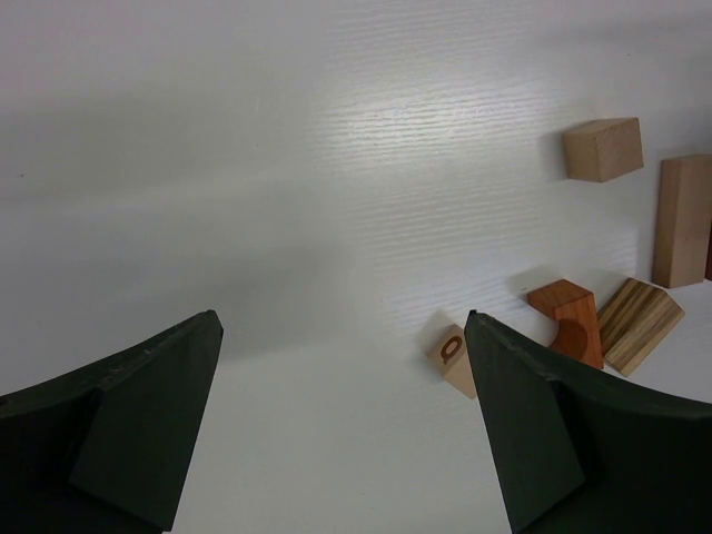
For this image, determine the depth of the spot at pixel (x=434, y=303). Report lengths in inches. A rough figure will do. Estimated at 11 in.
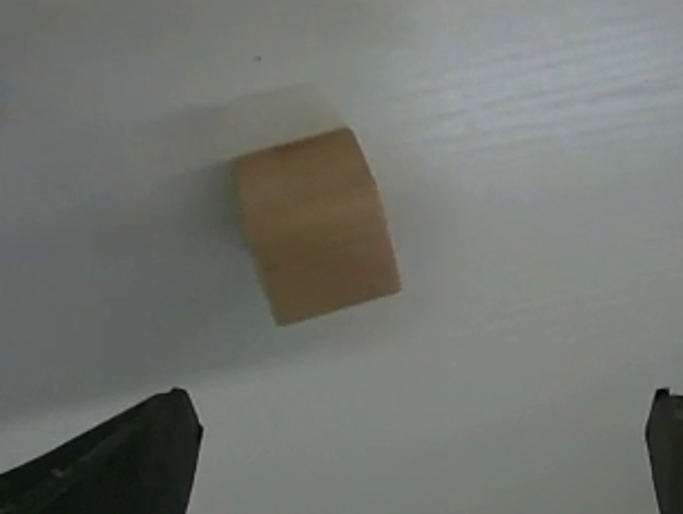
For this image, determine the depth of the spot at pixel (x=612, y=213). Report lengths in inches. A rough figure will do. Estimated at 9 in.
